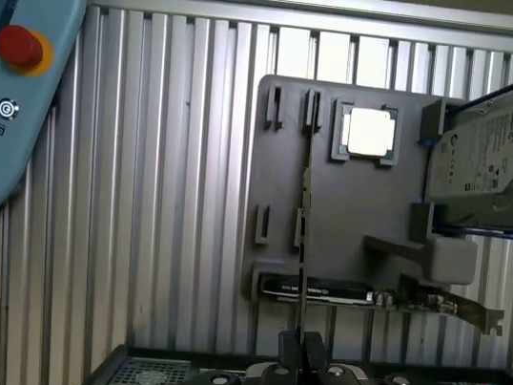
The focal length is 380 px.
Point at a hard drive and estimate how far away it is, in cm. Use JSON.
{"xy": [501, 161], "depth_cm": 26.3}
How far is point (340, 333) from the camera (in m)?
0.383
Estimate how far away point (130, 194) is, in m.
0.356
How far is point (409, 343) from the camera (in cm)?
39.0
